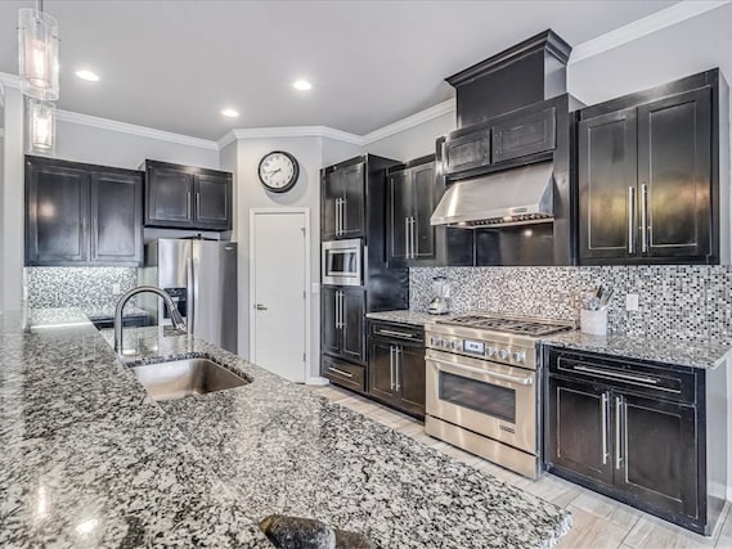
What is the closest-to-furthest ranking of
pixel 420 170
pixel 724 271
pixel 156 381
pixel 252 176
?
1. pixel 156 381
2. pixel 724 271
3. pixel 420 170
4. pixel 252 176

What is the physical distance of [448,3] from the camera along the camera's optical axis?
99.6 inches

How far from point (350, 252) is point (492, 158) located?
1746 mm

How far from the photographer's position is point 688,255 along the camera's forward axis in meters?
2.27

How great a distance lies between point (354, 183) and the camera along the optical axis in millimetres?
4296

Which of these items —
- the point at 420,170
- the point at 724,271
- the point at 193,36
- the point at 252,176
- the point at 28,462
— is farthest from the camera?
the point at 252,176

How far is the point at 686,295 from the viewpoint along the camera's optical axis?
255 cm

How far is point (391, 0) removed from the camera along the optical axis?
8.23 ft

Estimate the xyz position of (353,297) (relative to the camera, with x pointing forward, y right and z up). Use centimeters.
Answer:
(430, -13, -24)

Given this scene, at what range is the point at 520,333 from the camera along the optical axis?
276cm

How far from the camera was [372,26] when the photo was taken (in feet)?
9.10

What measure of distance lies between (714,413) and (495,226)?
194 centimetres

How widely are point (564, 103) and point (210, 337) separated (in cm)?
389

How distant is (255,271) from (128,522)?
449cm

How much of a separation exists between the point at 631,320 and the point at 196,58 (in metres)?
3.68

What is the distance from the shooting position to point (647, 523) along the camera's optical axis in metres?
2.19

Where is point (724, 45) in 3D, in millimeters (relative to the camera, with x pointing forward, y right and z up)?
(2440, 2089, 1333)

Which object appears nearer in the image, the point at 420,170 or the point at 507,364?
the point at 507,364

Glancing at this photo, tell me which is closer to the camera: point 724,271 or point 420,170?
point 724,271

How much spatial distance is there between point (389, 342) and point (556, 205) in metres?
1.85

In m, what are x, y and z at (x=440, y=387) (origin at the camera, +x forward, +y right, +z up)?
(3.23, 0.58, -0.88)

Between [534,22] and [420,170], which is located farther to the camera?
[420,170]

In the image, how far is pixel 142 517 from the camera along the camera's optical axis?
46cm
